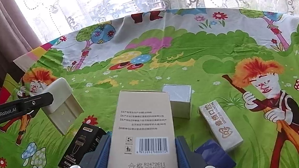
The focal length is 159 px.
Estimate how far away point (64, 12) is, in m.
0.567
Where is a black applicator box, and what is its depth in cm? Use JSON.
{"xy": [81, 146], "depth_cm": 20.6}
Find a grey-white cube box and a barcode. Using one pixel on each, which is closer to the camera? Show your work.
Grey-white cube box: at (178, 102), depth: about 21.3 cm
Barcode: at (143, 140), depth: about 11.4 cm
Depths: 11.4 < 21.3
Answer: barcode
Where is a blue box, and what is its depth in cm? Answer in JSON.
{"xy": [214, 158], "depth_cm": 15.7}
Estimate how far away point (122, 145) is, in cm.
11.0
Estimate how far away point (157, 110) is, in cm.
13.4
